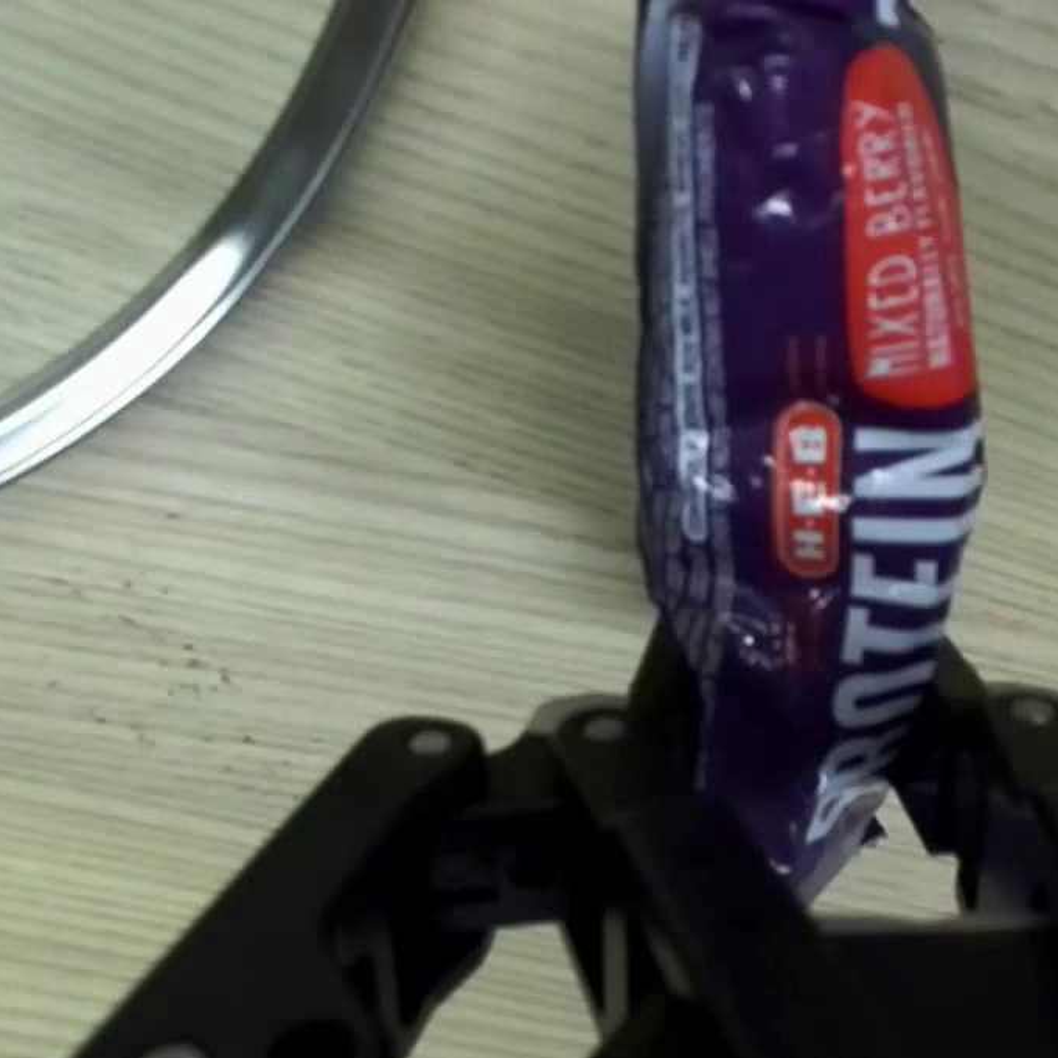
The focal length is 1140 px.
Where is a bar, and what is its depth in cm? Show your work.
Pixel: (783, 309)
Endpoints: (639, 451), (984, 450)
Size in pixels = √((984 - 639)² + (451 - 450)²) = 345 px
Physical size ≈ 3.7 cm
Depth = focal length × physical size / size in pixels = 1140 × 3.7 / 345 = 12.2 cm
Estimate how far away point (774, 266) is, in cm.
11.5
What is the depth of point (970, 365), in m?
0.12
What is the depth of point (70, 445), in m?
0.19
